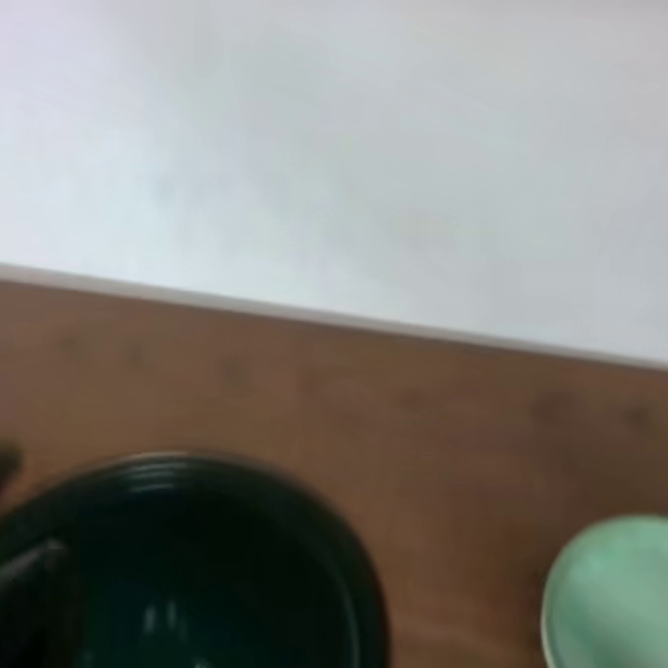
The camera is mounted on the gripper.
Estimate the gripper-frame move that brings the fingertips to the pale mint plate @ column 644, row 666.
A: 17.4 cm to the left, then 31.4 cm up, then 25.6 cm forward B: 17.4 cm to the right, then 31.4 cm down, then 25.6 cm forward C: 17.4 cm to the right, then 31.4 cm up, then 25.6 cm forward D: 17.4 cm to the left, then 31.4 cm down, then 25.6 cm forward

B: 17.4 cm to the right, then 31.4 cm down, then 25.6 cm forward

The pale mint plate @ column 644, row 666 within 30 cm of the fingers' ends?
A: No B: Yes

A: No

